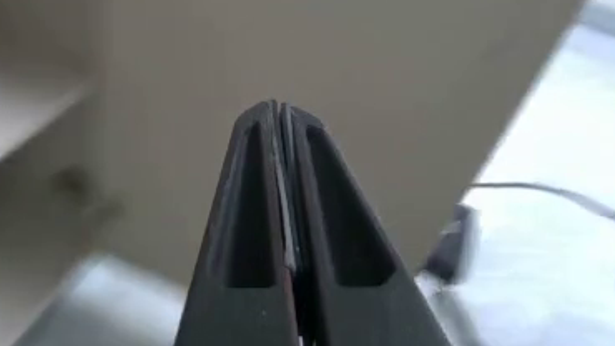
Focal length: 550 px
the surface at column 203, row 57/the surface at column 153, row 296 farther from lens = the surface at column 153, row 296
real distance the surface at column 203, row 57 to the surface at column 102, row 182 = 9.2 inches
real distance the surface at column 609, row 230 to the surface at column 213, row 19 = 41.4 inches
more distant of the surface at column 609, row 230 / the surface at column 102, row 182 = the surface at column 609, row 230
the surface at column 39, row 152 distance from the surface at column 132, row 258 = 7.5 inches
depth of the surface at column 132, row 258 = 28.6 inches
the surface at column 39, row 152 distance from lens = 25.4 inches
the surface at column 213, row 19 depth from viewpoint = 19.1 inches
